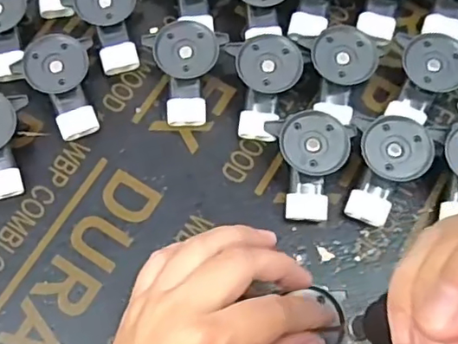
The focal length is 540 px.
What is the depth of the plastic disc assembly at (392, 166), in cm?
34.8
